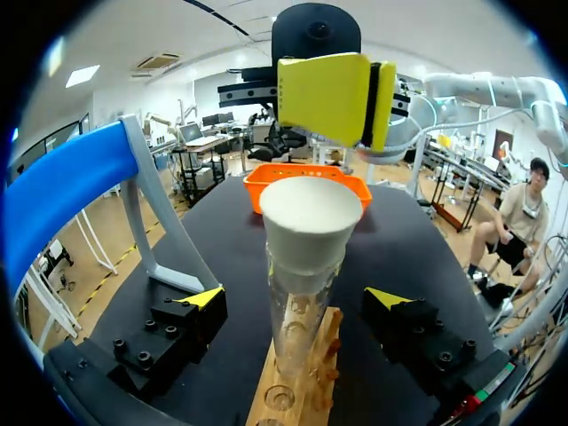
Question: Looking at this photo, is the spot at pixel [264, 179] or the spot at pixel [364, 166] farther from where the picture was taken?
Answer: The spot at pixel [364, 166]

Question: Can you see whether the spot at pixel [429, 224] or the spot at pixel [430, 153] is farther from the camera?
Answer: The spot at pixel [430, 153]

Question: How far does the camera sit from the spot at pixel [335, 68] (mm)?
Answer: 71mm

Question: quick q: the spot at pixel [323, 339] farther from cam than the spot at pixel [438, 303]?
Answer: No

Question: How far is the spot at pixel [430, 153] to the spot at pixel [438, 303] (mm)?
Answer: 2599mm

